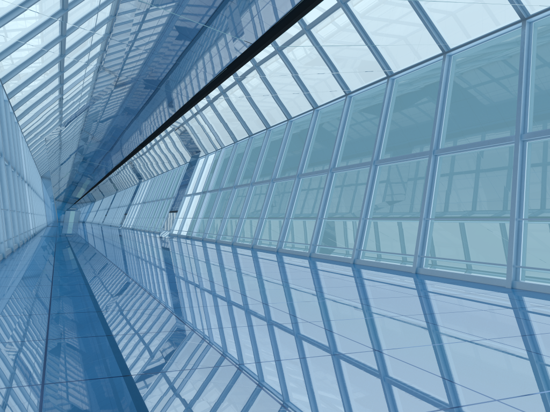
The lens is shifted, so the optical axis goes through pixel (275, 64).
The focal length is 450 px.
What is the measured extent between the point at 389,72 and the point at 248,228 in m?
25.6

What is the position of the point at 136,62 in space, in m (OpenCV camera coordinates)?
(-2.87, -0.04, 9.39)

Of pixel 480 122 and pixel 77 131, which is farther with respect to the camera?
pixel 480 122

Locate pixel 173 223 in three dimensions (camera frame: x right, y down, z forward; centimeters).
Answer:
(-500, 784, 2233)

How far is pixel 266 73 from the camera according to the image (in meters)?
9.36

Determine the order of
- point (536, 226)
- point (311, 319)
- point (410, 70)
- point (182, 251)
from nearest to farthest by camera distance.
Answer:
1. point (311, 319)
2. point (410, 70)
3. point (182, 251)
4. point (536, 226)

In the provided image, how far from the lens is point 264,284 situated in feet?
20.2

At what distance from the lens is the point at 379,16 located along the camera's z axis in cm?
695

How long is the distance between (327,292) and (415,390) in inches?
138

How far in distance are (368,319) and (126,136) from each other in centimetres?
1424

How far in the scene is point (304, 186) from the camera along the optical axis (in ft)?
121

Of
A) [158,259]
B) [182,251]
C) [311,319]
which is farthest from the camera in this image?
[182,251]

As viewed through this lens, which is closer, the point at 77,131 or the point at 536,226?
the point at 77,131

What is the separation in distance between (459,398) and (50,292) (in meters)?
4.51

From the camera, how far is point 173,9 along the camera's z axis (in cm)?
693

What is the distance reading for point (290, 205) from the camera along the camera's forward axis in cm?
1397

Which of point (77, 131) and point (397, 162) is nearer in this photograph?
point (397, 162)

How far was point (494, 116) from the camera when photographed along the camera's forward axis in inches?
2056

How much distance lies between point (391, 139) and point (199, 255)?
37036 mm

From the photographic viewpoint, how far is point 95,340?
10.2 feet

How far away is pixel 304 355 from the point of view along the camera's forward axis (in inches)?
113

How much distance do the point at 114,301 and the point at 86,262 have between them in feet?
15.6

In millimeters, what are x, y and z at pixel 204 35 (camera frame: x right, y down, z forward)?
(-1158, -485, 7513)
